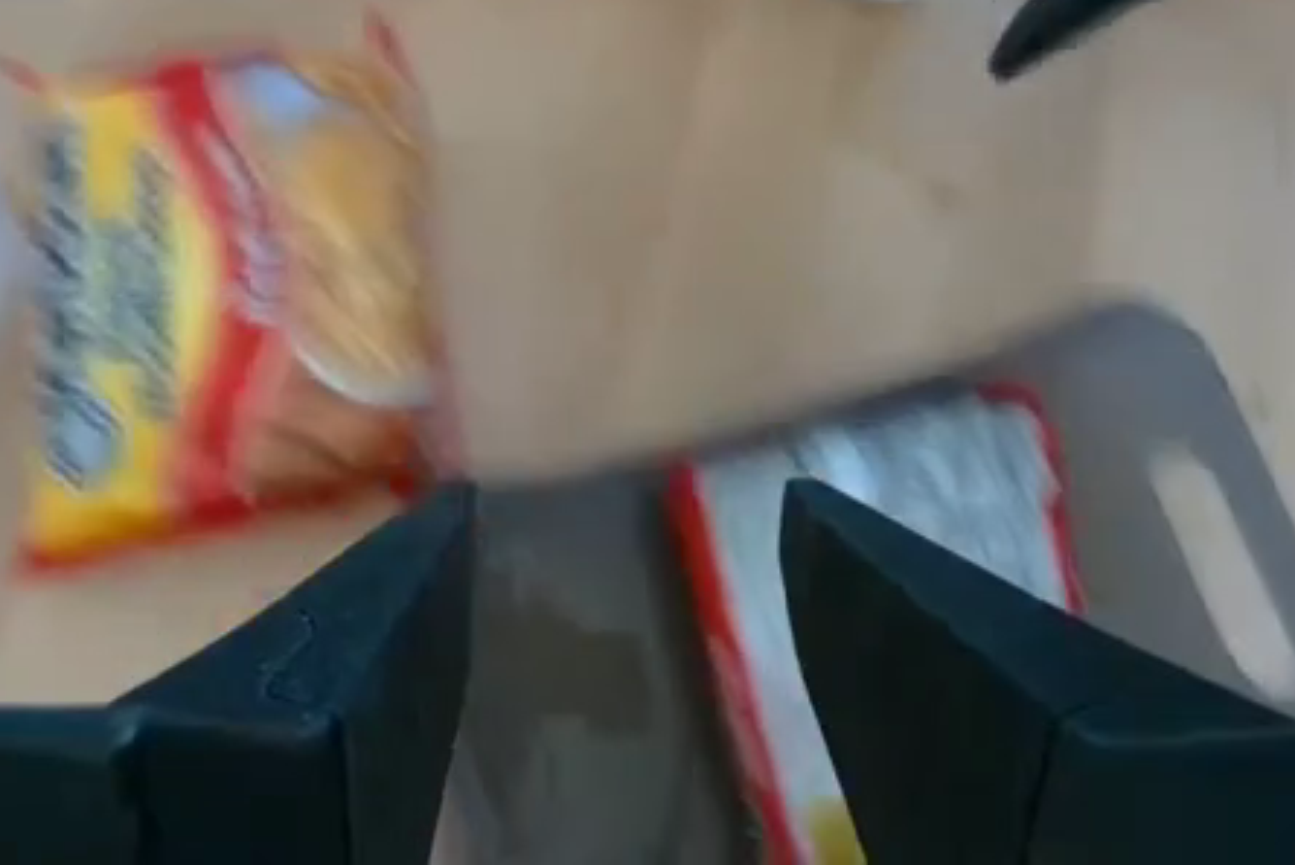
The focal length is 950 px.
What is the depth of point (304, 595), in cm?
7.5
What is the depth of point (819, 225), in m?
0.302
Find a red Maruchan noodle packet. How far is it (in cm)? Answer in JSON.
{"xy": [234, 324], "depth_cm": 23.6}
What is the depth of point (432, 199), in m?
0.288
